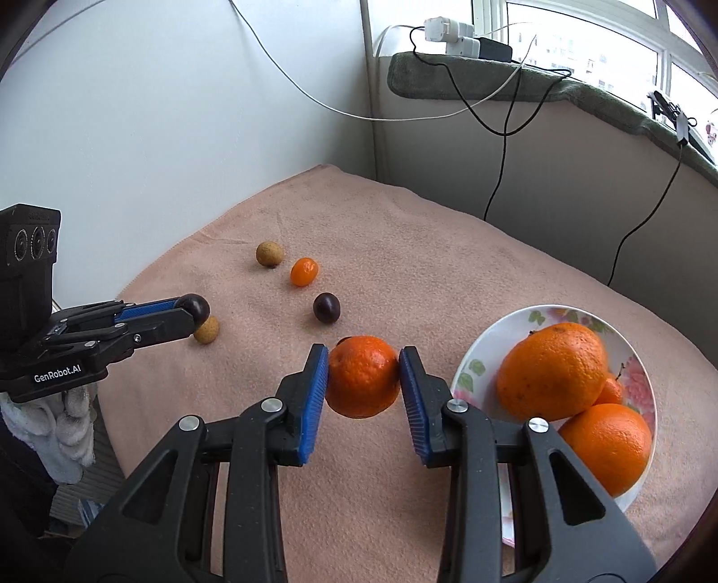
Distance from camera: which is greater, pixel (160, 120) or pixel (307, 64)? Return JSON. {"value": "pixel (307, 64)"}
Compared to pixel (457, 373), how much farther from the lens is pixel (264, 328)? Measure in millimeters. Return JSON. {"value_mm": 78}
Checking: how far is pixel (524, 239) from my camera right now? Measure in millimeters. Return JSON. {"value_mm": 399}
Pixel (582, 356) is less than 200 millimeters from camera, true? Return JSON. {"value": true}
Camera-to-pixel (276, 153) range? Measure in millimeters. Return JSON. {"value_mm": 380}
How far do you reckon pixel (276, 153) is from pixel (524, 239)? Measure in millimeters. Return JSON. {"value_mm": 423}
How far is pixel (264, 328) to pixel (160, 120)? Measure in millimeters. Return JSON. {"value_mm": 280}
